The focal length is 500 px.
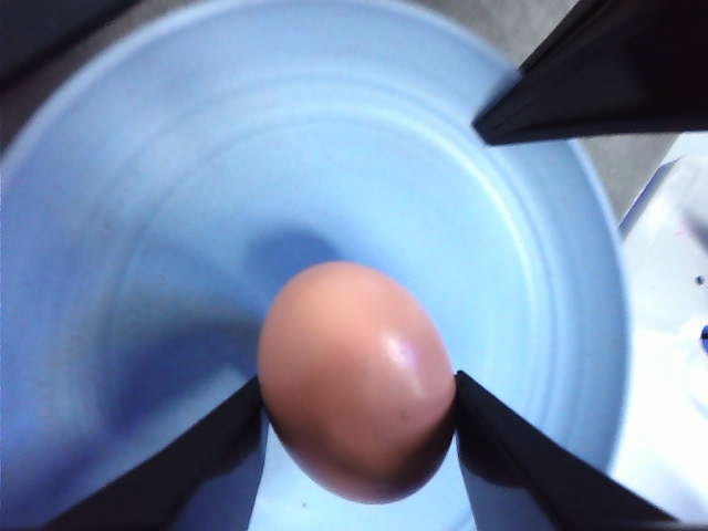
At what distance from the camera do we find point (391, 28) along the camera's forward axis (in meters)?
0.161

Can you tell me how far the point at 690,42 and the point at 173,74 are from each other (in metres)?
0.129

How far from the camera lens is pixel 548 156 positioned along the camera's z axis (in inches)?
7.31

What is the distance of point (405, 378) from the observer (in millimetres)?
104

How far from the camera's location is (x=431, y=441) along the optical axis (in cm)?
10.7

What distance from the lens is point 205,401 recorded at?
15.4 centimetres

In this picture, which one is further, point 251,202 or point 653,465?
point 653,465

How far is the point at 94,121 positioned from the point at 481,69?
0.396 feet

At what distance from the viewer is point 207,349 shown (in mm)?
154

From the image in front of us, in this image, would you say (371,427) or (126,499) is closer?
(126,499)

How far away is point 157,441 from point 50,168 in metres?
0.081

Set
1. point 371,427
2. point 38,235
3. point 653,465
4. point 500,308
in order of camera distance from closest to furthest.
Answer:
1. point 371,427
2. point 38,235
3. point 500,308
4. point 653,465

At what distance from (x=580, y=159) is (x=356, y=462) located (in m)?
0.147

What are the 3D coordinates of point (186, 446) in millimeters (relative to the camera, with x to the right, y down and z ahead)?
(-32, 32, 88)

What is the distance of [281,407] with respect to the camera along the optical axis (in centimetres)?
10.8

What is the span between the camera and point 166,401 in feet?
0.489

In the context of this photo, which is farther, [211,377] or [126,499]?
[211,377]

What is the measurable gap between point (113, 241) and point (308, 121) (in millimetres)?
70

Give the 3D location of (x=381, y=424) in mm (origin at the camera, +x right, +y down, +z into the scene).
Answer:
(3, 32, 102)

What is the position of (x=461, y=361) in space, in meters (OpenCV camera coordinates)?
(0.034, 0.035, 0.184)

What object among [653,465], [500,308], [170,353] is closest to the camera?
[170,353]

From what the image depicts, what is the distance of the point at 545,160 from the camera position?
0.610ft

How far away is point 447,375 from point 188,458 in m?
0.057
